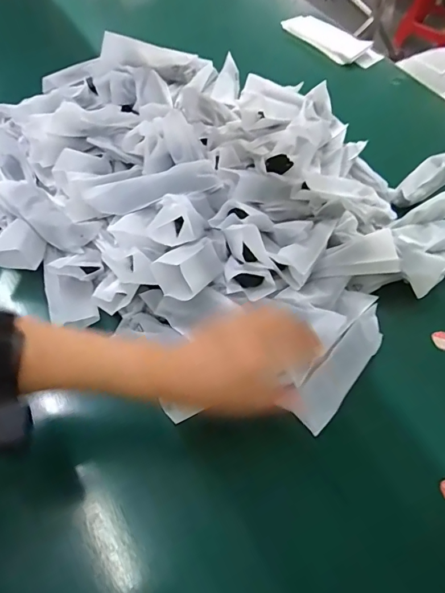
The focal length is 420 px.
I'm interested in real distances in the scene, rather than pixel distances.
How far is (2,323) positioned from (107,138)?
1.079 ft

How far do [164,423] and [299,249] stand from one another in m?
0.312

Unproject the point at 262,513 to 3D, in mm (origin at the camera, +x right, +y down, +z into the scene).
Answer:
(52, 284, 551)

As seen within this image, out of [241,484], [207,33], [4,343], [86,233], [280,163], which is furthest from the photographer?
[207,33]

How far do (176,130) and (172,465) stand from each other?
44.0cm

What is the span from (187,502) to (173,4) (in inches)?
46.23

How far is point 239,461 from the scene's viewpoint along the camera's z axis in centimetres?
58.3

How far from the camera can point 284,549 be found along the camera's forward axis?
523 mm

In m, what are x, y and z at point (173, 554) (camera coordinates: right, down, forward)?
(-0.063, 0.332, 0.542)

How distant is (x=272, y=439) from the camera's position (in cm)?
58.7

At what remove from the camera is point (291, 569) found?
506 mm

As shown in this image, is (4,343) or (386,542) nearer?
(4,343)

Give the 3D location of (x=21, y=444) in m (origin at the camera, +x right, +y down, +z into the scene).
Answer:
(-0.138, 0.102, 0.288)

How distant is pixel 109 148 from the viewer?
528 mm

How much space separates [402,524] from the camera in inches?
19.66

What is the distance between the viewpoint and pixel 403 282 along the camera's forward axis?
538 millimetres

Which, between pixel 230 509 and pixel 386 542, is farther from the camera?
pixel 230 509

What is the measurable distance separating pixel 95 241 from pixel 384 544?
0.486m

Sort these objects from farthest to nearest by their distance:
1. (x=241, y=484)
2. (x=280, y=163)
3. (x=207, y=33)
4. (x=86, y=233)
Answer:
1. (x=207, y=33)
2. (x=241, y=484)
3. (x=280, y=163)
4. (x=86, y=233)

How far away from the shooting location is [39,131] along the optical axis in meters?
0.500

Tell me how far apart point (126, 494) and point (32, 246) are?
1.139 ft

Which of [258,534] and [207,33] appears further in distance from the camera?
[207,33]

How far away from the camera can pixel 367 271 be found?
0.470 metres
